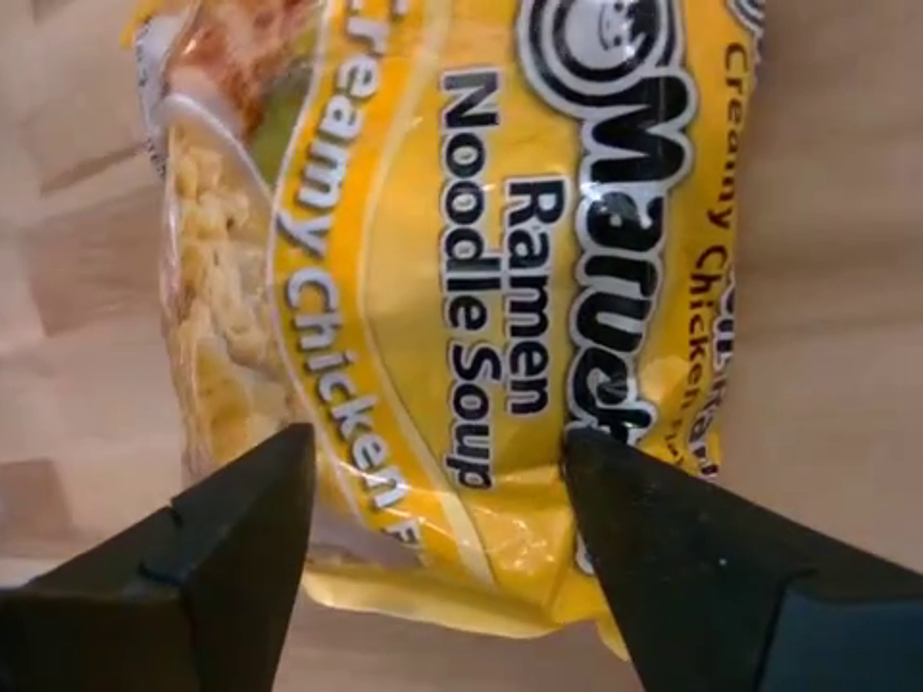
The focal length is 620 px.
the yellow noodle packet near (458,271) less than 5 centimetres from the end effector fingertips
yes
